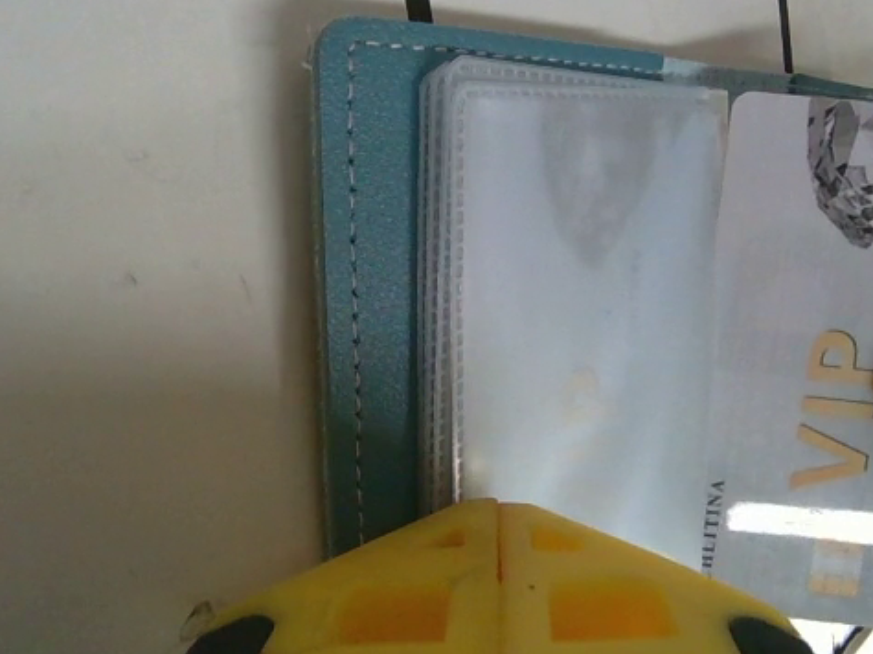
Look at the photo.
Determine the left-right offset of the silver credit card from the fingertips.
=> 6.2 cm right.
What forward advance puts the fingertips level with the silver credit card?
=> ~3.1 cm.
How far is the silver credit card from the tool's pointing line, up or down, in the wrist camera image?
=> 0.7 cm up.
